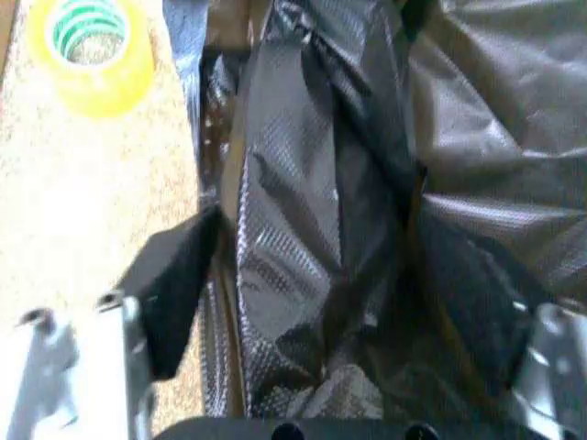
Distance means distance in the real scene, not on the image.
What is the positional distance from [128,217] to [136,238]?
0.021 metres

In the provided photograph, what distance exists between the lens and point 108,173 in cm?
33.6

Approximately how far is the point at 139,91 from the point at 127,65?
0.028 meters

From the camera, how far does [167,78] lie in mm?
380

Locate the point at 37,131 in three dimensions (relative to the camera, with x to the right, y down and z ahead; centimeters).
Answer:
(-28.8, -7.7, 32.9)

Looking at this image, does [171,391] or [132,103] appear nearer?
[171,391]

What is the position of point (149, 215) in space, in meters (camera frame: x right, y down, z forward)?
(-0.163, -0.006, 0.334)

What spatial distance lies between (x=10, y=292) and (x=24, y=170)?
0.326 feet

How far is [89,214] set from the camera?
32.2 cm

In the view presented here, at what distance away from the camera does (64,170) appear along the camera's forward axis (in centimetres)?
32.7

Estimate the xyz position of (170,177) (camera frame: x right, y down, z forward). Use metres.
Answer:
(-0.146, -0.040, 0.351)

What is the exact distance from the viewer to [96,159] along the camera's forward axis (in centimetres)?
33.7

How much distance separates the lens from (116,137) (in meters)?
0.348

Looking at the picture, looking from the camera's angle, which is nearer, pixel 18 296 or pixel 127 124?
pixel 18 296

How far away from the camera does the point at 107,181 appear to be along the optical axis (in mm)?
334

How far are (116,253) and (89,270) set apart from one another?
28mm

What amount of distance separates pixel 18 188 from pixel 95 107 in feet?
0.331

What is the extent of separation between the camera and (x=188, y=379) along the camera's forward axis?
0.293 m

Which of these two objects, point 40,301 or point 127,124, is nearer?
point 40,301

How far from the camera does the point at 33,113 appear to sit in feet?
1.091

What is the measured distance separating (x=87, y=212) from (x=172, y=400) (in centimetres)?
18.0
